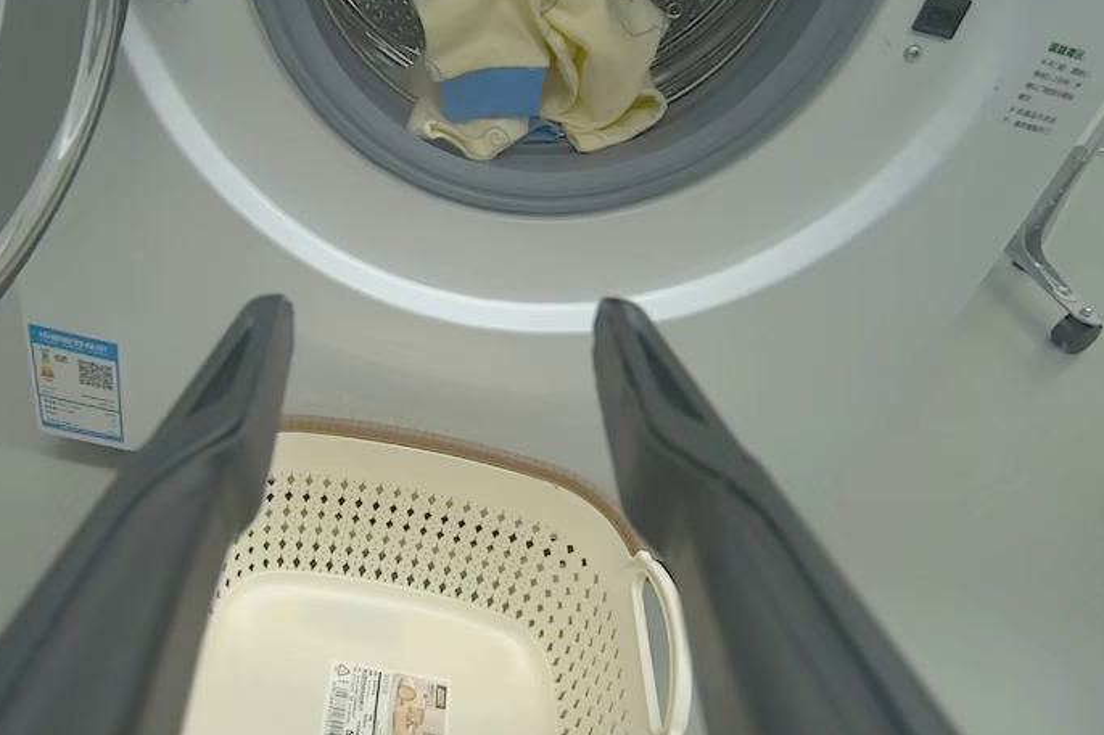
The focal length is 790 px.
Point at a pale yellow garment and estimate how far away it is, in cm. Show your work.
Pixel: (514, 12)
Edge pixels: (425, 47), (653, 50)
Apparent size = √((653 - 425)² + (50 - 47)²) = 228 px
Real size ≈ 14.4 cm
Distance = focal length × real size / apparent size = 790 × 14.4 / 228 = 49.9 cm
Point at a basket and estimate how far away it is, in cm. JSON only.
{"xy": [428, 660], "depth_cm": 55.3}
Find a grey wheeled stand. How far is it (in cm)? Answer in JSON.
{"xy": [1072, 338], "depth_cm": 110.0}
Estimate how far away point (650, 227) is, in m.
0.480
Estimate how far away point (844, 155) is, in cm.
44.1
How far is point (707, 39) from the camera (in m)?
0.475
